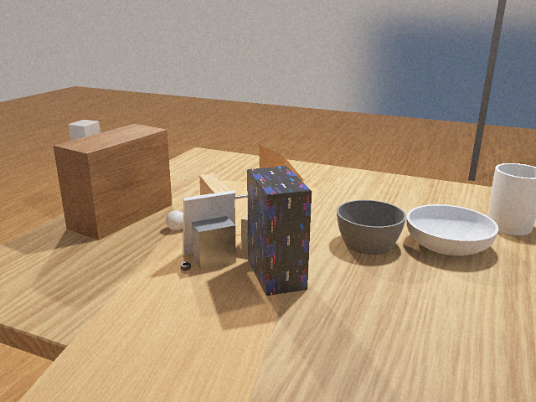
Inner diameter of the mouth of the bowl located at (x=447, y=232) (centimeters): 12.4
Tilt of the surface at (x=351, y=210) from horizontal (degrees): 79
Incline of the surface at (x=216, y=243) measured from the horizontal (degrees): 90
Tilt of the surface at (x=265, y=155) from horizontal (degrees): 90
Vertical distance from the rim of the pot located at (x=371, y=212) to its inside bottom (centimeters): 5.0
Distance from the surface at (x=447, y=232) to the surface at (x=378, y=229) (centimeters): 16.3
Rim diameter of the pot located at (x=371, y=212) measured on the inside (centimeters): 9.8
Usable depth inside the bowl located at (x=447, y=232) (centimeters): 3.9
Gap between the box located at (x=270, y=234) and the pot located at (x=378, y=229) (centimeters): 8.6
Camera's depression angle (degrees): 22
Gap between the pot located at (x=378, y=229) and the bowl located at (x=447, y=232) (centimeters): 0.6
